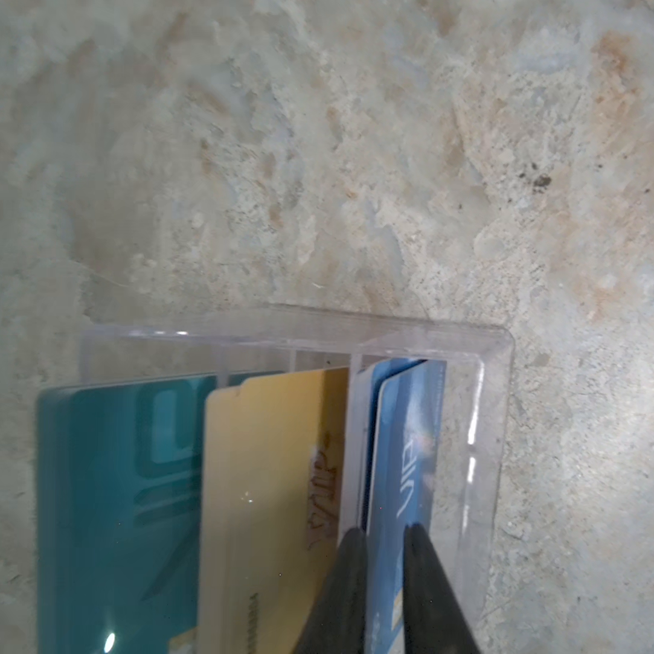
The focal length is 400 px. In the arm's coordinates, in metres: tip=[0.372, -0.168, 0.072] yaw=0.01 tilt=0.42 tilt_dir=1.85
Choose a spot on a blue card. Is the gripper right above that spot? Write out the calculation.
Blue card: at (401, 484)
Where the gripper would land: (387, 510)
Gap right in the picture ≈ 0.004 m
Gap up in the picture ≈ 0.004 m
Picture right, in the arm's axes = (cos(yaw), sin(yaw)) = (cos(0.01), sin(0.01)) = (1.000, 0.010)
Picture up, in the arm's axes = (-sin(yaw), cos(yaw)) = (-0.010, 1.000)
Move = gap right * picture right + gap up * picture up = 0.004 * (1.000, 0.010) + 0.004 * (-0.010, 1.000) = (0.004, 0.004) m
Target = tip + move = (0.372, -0.168) + (0.004, 0.004) = (0.376, -0.164) m
Distance to move = sqrt(0.004^2 + 0.004^2) = 0.006 m
Lined up (within 0.02 m)? 0.006 < 0.02, so yes
